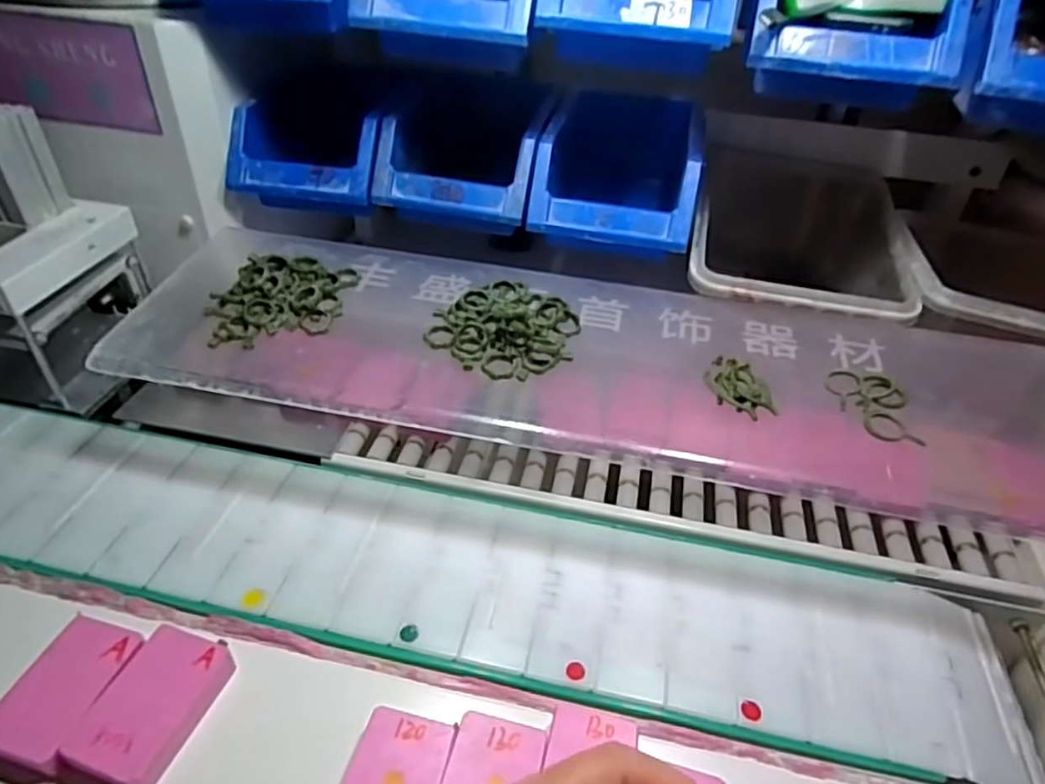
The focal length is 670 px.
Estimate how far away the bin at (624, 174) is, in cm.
56.0
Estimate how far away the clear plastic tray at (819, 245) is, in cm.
57.2
